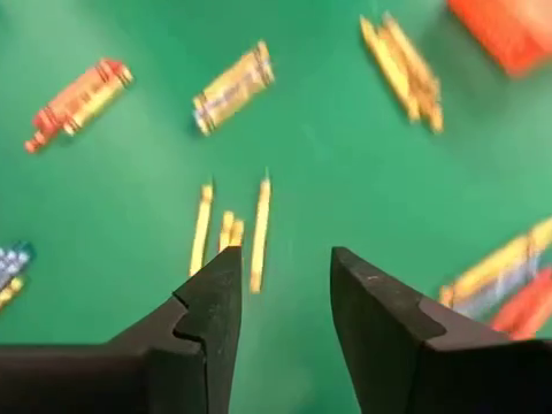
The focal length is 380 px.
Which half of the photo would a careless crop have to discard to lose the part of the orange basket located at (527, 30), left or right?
right
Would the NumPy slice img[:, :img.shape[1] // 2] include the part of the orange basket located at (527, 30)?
no
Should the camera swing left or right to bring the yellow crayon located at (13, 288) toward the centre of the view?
left
